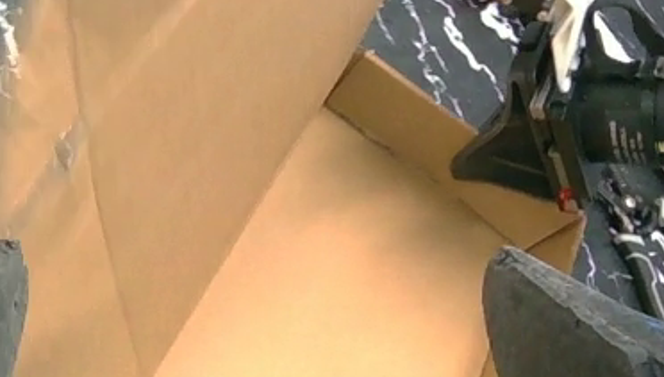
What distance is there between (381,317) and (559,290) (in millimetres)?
374

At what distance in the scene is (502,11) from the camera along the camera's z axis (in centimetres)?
68.0

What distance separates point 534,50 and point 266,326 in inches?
8.45

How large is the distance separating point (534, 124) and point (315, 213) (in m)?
0.148

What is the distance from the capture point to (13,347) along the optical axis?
14.0 centimetres

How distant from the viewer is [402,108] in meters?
0.525

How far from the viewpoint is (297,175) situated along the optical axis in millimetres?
509

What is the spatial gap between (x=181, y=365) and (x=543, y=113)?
0.239m

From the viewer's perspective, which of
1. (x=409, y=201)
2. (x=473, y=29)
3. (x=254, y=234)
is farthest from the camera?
(x=473, y=29)

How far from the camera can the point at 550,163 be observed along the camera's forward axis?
1.498 ft

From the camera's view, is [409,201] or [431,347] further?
[409,201]

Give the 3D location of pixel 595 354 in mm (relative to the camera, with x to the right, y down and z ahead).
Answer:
(34, 22, 104)

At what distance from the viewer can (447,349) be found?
19.63 inches

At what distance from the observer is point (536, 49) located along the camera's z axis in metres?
0.425

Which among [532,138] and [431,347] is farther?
[431,347]

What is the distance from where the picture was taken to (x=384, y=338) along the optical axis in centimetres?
48.3

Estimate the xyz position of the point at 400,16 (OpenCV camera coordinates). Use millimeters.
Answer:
(54, -137, 621)

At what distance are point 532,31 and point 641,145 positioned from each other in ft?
0.276

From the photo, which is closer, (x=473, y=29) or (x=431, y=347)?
(x=431, y=347)

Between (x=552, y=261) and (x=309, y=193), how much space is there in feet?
0.565

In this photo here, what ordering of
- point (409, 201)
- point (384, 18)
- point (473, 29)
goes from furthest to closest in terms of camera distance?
point (473, 29), point (384, 18), point (409, 201)

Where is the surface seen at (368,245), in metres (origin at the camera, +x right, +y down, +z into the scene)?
(0.023, 0.037, 0.508)

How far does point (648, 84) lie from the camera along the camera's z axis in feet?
1.351
